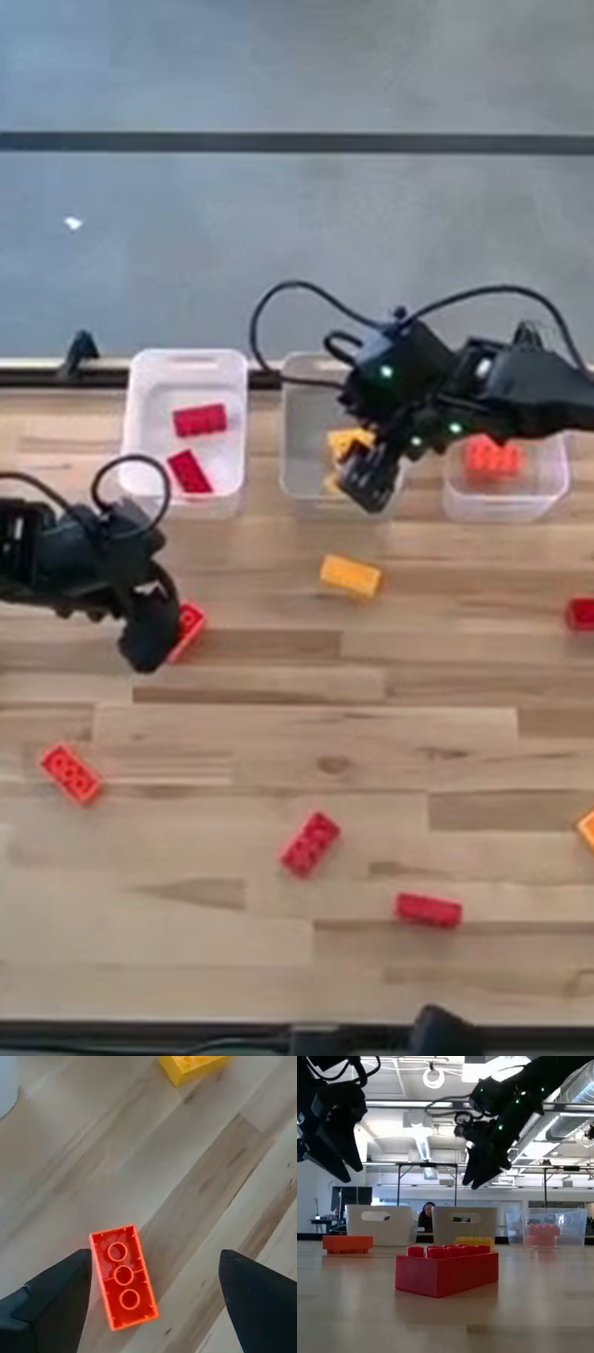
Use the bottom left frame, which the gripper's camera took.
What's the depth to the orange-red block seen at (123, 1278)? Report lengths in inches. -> The camera is 7.7 inches from the orange-red block seen at (123, 1278).
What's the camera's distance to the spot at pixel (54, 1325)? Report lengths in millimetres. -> The spot at pixel (54, 1325) sits about 64 millimetres away.
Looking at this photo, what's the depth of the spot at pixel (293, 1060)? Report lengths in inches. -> 12.0 inches.
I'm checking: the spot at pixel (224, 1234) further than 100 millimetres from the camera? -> Yes
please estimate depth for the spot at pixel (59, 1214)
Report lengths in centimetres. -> It's roughly 21.3 centimetres from the lens.
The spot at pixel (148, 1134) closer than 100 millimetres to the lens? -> No
